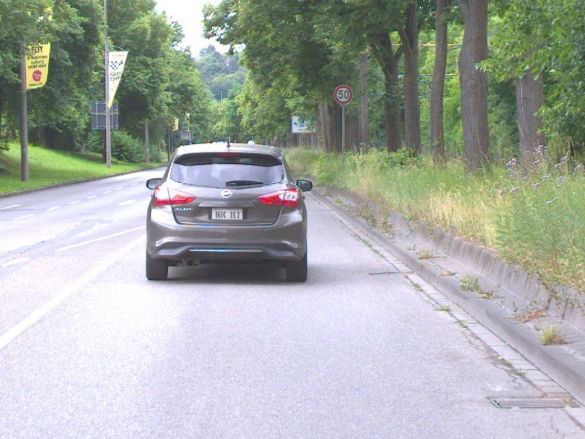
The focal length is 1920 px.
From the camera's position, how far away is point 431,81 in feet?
179

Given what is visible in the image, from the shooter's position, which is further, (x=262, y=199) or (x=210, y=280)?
(x=210, y=280)

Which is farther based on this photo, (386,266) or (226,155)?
(386,266)

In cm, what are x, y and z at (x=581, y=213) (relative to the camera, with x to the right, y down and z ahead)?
(247, -5, 1649)

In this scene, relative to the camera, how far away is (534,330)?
14.7 m

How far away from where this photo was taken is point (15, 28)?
6795 centimetres

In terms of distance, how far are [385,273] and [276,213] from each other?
3.74 meters

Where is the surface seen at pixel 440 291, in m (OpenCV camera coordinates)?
(1.56, 0.75, 20.17)

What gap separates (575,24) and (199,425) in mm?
13227

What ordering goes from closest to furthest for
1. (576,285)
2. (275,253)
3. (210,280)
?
1. (576,285)
2. (275,253)
3. (210,280)

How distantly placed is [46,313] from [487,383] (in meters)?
5.63

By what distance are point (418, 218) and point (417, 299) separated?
1174 centimetres

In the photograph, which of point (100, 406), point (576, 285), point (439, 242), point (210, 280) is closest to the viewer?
point (100, 406)

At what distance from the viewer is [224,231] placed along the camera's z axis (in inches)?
779

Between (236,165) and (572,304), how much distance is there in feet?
20.9

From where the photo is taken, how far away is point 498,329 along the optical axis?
52.9 ft

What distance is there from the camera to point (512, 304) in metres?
16.9

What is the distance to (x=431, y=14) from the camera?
178 feet

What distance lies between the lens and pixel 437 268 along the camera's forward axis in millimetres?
22309

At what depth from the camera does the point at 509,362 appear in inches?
542

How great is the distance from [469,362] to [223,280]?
8.00 meters

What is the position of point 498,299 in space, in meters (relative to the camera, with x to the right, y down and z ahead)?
(1.89, 0.72, 17.61)

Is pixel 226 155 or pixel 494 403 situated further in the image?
pixel 226 155
